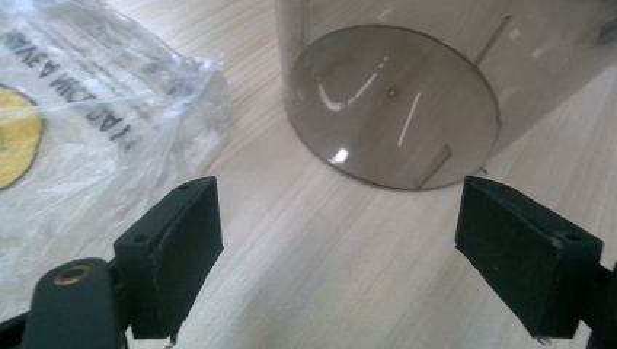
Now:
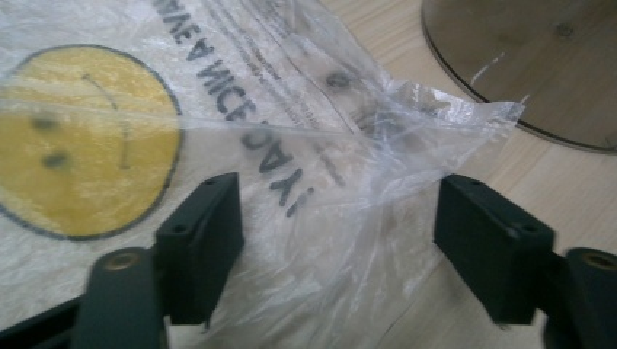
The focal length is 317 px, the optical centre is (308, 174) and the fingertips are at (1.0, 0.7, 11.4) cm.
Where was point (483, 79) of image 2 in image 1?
[331, 139]
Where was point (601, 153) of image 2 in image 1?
[414, 191]
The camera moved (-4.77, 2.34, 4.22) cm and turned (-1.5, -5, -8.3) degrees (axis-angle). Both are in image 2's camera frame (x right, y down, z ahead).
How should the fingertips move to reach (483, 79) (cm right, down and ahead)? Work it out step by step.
Match in image 1: (331, 139)
Lens distortion: small
With the camera's turn undone = (331, 139) rotated by (1.5, 5, 8.3) degrees = (365, 136)
Shift in x = 365 - 483 = -118 px
Pixels from centre = 365 - 308 = 57 px
Depth = (focal length × move right - pixels from centre × move ahead) / shift = (317 × (-4.77) - 57 × 4.22) / (-118) = (-1512.09 - 240.54) / (-118) = -1752.63 / (-118) = 14.9 cm
Right of the camera = (x - centre x) × depth / focal length = (483 - 308) × 14.9 / 317 = 8.2 cm
Down from the camera = (y - centre y) × depth / focal length = (79 - 174) × 14.9 / 317 = -4.5 cm
From the fingertips = (right, down, depth) - fingertips = (8.2, -4.5, 14.9) - (1.0, 0.7, 11.4) = (7.2, -5.2, 3.5) cm
Between the fingers? no
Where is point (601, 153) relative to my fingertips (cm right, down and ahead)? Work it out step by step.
Match in image 1: (414, 191)
Lens distortion: small
With the camera's turn undone = (414, 191) rotated by (1.5, 5, 8.3) degrees = (442, 201)
Shift in x = 442 - 601 = -159 px
Pixels from centre = 442 - 308 = 134 px
Depth = (focal length × move right - pixels from centre × move ahead) / shift = (317 × (-4.77) - 134 × 4.22) / (-159) = (-1512.09 - 565.48) / (-159) = -2077.57 / (-159) = 13.1 cm
Right of the camera = (x - centre x) × depth / focal length = (601 - 308) × 13.1 / 317 = 12.1 cm
Down from the camera = (y - centre y) × depth / focal length = (153 - 174) × 13.1 / 317 = -0.9 cm
From the fingertips = (right, down, depth) - fingertips = (12.1, -0.9, 13.1) - (1.0, 0.7, 11.4) = (11.1, -1.6, 1.7) cm
Between the fingers? no
